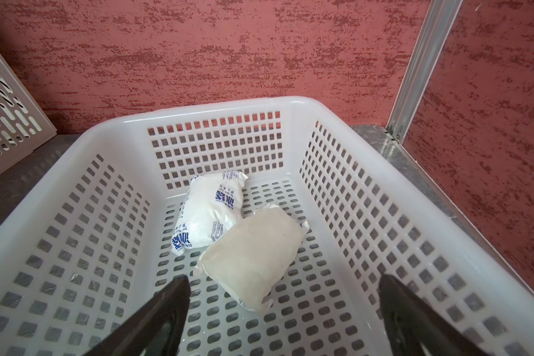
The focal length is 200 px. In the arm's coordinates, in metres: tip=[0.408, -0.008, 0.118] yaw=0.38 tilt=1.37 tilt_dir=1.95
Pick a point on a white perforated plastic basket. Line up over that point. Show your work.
White perforated plastic basket: at (87, 261)
Spot straight below the gripper: (285, 351)
Error right in the image ≈ -0.151 m
Error up in the image ≈ 0.038 m
Image right, in the arm's axes = (cos(yaw), sin(yaw)) = (cos(0.38), sin(0.38)) = (0.929, 0.371)
Image up, in the arm's axes = (-sin(yaw), cos(yaw)) = (-0.371, 0.929)
Move = error right × image right + error up × image up = -0.151 × (0.929, 0.371) + 0.038 × (-0.371, 0.929) = (-0.154, -0.021) m
Goal = tip + move = (0.408, -0.008) + (-0.154, -0.021) = (0.254, -0.029) m
Length of the move = √((-0.154)² + (-0.021)²) = 0.155 m
Already lined up (within 0.02 m)? 0.155 ≥ 0.02, so no
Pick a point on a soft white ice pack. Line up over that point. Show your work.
Soft white ice pack: at (210, 211)
Spot straight below the gripper: (285, 351)
Error right in the image ≈ -0.080 m
Error up in the image ≈ 0.103 m
Image right, in the arm's axes = (cos(yaw), sin(yaw)) = (cos(0.38), sin(0.38)) = (0.929, 0.371)
Image up, in the arm's axes = (-sin(yaw), cos(yaw)) = (-0.371, 0.929)
Move = error right × image right + error up × image up = -0.080 × (0.929, 0.371) + 0.103 × (-0.371, 0.929) = (-0.113, 0.066) m
Goal = tip + move = (0.408, -0.008) + (-0.113, 0.066) = (0.295, 0.058) m
Length of the move = √((-0.113)² + 0.066²) = 0.131 m
Already lined up (within 0.02 m)? 0.131 ≥ 0.02, so no
